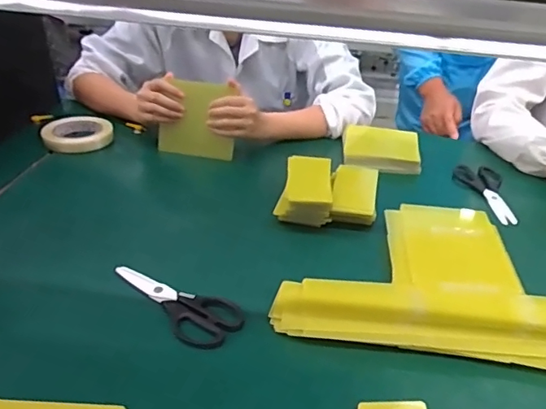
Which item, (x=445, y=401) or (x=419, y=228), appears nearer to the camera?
(x=445, y=401)

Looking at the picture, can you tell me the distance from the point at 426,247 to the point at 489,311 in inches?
5.02

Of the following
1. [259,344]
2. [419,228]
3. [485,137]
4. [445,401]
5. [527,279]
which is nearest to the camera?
[445,401]

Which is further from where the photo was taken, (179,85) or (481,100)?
(481,100)

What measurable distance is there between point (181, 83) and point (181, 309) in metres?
0.471

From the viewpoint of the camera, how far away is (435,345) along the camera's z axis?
57.2cm

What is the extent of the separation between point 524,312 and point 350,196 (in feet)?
0.985

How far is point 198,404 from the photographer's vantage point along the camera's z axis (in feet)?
1.645

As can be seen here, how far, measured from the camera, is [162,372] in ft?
1.767

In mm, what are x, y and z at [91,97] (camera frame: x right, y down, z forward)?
(-361, -213, 1093)

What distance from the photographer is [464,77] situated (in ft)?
4.129

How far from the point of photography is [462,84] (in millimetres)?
1262

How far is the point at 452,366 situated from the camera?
0.557 meters

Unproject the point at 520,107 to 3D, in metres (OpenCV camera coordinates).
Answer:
(0.508, -0.199, 1.034)

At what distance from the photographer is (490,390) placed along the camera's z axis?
531 millimetres

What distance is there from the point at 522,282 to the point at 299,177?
35.4 cm

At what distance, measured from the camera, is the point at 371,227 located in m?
0.785

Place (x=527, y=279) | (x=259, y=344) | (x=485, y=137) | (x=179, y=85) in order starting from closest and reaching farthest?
(x=259, y=344), (x=527, y=279), (x=179, y=85), (x=485, y=137)

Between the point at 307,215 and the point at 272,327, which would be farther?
the point at 307,215

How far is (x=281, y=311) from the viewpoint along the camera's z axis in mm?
595

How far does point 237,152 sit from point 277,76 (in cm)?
27.0

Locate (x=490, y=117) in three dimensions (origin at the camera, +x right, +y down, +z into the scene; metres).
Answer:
(0.438, -0.176, 1.018)

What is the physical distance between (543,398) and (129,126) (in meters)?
0.821
